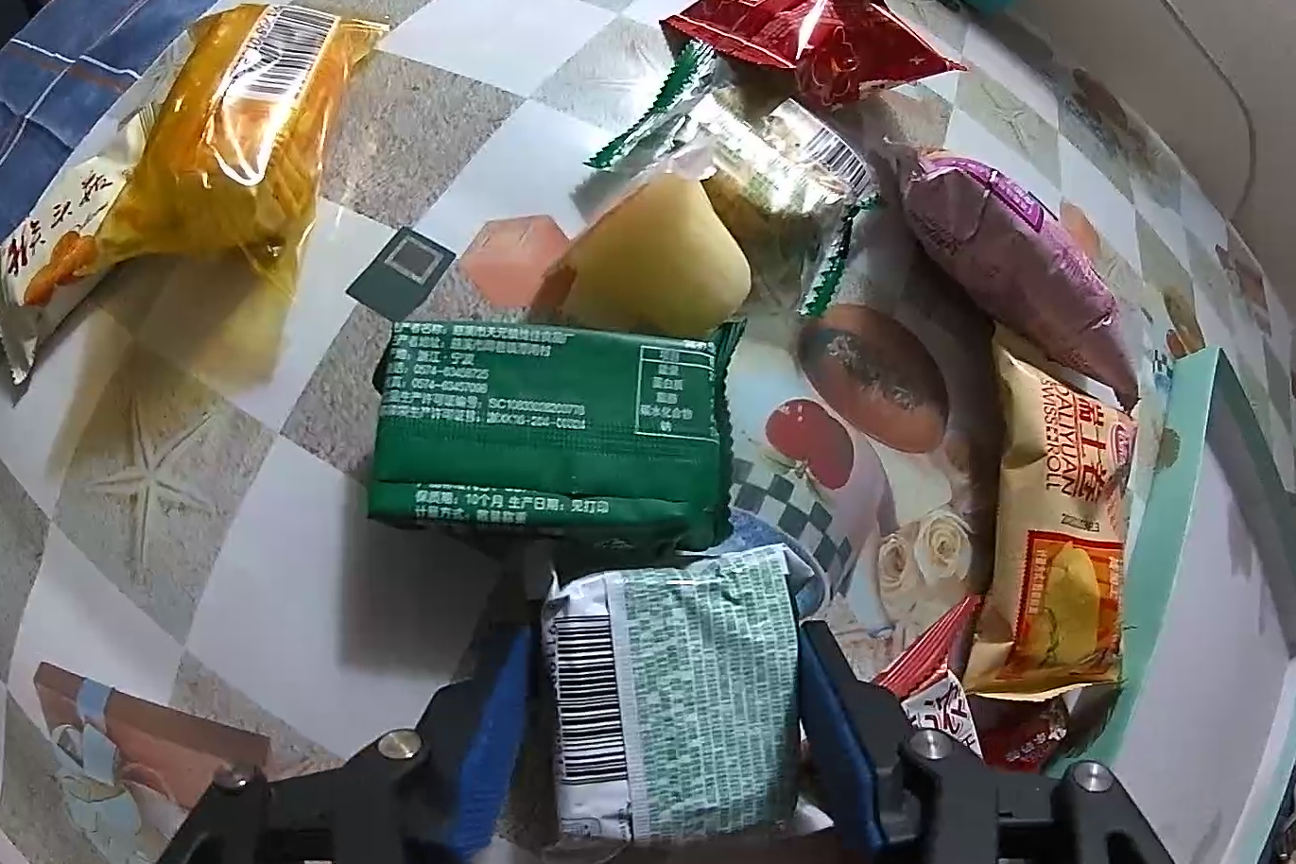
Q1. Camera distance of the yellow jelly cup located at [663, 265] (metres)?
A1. approx. 0.116 m

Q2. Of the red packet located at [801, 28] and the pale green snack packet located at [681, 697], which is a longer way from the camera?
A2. the red packet

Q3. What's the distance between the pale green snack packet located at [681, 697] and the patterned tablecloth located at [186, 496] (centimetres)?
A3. approx. 12.8 cm

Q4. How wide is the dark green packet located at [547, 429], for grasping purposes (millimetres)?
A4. approx. 41 mm

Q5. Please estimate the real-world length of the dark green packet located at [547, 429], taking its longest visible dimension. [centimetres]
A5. approx. 7.0 cm

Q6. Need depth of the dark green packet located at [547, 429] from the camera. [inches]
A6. approx. 4.3 in

